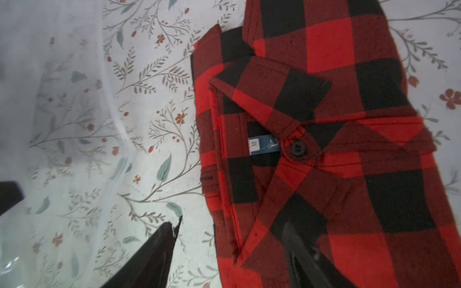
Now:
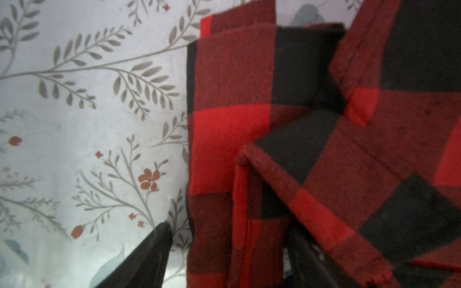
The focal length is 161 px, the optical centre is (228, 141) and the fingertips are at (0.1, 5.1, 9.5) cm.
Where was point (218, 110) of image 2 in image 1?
[204, 73]
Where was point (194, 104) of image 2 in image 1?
[194, 77]
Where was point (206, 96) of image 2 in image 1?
[198, 72]
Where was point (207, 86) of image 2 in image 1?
[198, 67]
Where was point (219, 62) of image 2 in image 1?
[201, 56]
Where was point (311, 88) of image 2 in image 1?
[240, 51]
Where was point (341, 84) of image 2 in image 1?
[248, 42]
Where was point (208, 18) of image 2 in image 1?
[198, 39]
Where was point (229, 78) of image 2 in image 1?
[205, 60]
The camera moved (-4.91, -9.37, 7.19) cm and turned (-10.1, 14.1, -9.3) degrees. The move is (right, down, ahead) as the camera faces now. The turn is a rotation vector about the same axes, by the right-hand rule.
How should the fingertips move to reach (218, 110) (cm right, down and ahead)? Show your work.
Same point in image 1: (204, 73)
Lens distortion: small, but non-square pixels can throw off triangulation
Estimated depth ≈ 8.5 cm
Right of the camera = (x - centre x) × depth / focal length = (218 - 228) × 8.5 / 161 = -0.5 cm
Down from the camera = (y - centre y) × depth / focal length = (110 - 141) × 8.5 / 161 = -1.6 cm
Offset = (right, down, depth) - fingertips = (-0.5, -1.6, 8.5) - (0.1, 5.1, 9.5) = (-0.6, -6.7, -1.0) cm
Between the fingers? no
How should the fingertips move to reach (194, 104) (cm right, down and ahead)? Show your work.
Same point in image 1: (194, 77)
Lens distortion: small, but non-square pixels can throw off triangulation
Estimated depth ≈ 8.8 cm
Right of the camera = (x - centre x) × depth / focal length = (194 - 228) × 8.8 / 161 = -1.9 cm
Down from the camera = (y - centre y) × depth / focal length = (104 - 141) × 8.8 / 161 = -2.0 cm
Offset = (right, down, depth) - fingertips = (-1.9, -2.0, 8.8) - (0.1, 5.1, 9.5) = (-2.0, -7.1, -0.7) cm
Between the fingers? no
